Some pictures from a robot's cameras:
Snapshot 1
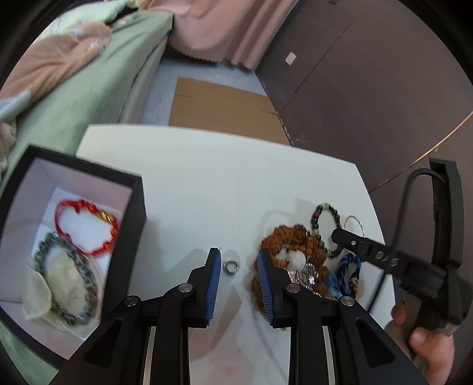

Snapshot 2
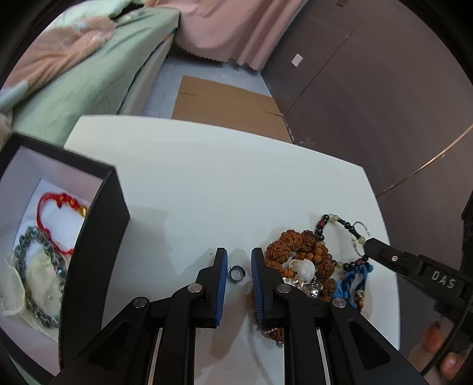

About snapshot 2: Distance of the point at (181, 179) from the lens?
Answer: The camera is separated from the point at (181, 179) by 14.1 cm.
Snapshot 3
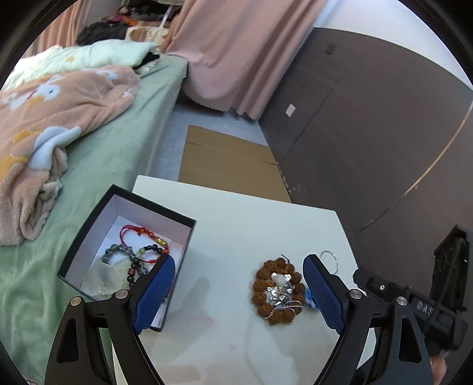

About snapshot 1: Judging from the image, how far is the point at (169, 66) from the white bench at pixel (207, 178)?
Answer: A string stretched from the point at (169, 66) to the white bench at pixel (207, 178) would measure 134.1 cm.
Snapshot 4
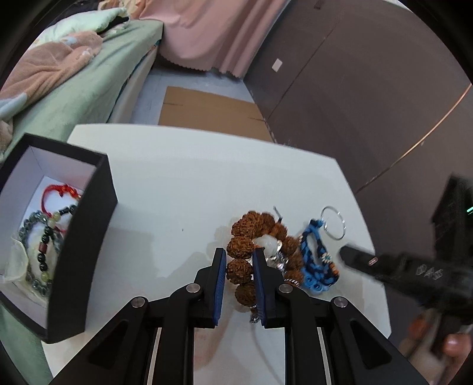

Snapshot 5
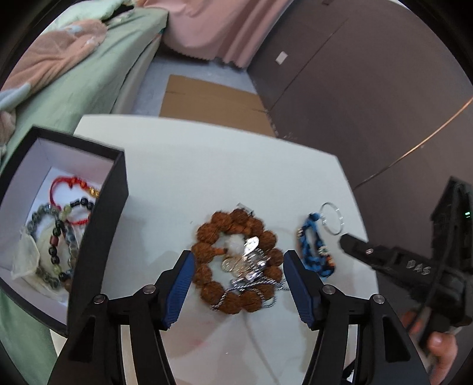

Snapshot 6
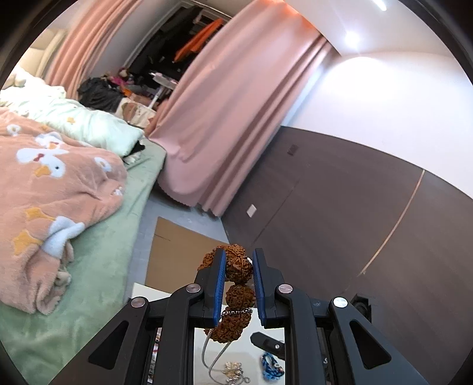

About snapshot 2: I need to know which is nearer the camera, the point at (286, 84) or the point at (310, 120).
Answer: Looking at the point at (286, 84) and the point at (310, 120), the camera sits closer to the point at (310, 120).
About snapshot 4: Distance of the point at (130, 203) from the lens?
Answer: Relative to the camera, the point at (130, 203) sits at a depth of 13.8 cm.
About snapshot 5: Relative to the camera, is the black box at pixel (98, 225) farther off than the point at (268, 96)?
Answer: no
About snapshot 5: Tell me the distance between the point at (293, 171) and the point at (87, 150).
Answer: The distance from the point at (293, 171) to the point at (87, 150) is 24.6 cm.
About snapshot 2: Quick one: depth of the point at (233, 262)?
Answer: The camera's distance to the point at (233, 262) comes out to 13.0 cm.
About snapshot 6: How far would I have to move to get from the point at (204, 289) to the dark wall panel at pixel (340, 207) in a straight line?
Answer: A string stretched from the point at (204, 289) to the dark wall panel at pixel (340, 207) would measure 96.3 cm.
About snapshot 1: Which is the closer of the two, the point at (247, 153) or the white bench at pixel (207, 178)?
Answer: Of the two, the point at (247, 153) and the white bench at pixel (207, 178), the one nearest the camera is the white bench at pixel (207, 178).
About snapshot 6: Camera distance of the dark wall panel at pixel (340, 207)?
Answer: The dark wall panel at pixel (340, 207) lies at roughly 86.2 cm from the camera.
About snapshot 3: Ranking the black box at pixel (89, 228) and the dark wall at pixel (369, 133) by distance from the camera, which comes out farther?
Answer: Between the black box at pixel (89, 228) and the dark wall at pixel (369, 133), the greater distance from the camera belongs to the dark wall.
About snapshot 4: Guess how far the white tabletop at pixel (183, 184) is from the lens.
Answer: Along the camera's viewing axis, the white tabletop at pixel (183, 184) is 17.0 cm out.
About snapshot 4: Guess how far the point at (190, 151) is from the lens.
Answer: Looking through the camera, the point at (190, 151) is about 19.2 cm away.
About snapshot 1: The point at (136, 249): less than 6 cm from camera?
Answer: no
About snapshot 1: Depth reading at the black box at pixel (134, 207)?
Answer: The black box at pixel (134, 207) has a depth from the camera of 8.5 cm.
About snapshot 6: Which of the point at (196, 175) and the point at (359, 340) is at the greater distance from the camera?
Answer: Of the point at (196, 175) and the point at (359, 340), the one sitting further away is the point at (196, 175).
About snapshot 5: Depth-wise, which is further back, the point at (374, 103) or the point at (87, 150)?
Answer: Between the point at (374, 103) and the point at (87, 150), the one lying at greater depth is the point at (374, 103).
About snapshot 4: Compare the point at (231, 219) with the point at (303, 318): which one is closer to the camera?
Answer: Weighing the point at (231, 219) against the point at (303, 318) for camera distance, the nearer is the point at (303, 318).
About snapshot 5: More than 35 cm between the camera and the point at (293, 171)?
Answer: no
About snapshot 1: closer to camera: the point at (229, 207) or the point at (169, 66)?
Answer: From the camera's viewpoint, the closer of the point at (229, 207) and the point at (169, 66) is the point at (229, 207).
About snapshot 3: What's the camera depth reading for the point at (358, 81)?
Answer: From the look of it, the point at (358, 81) is 64.5 cm from the camera.
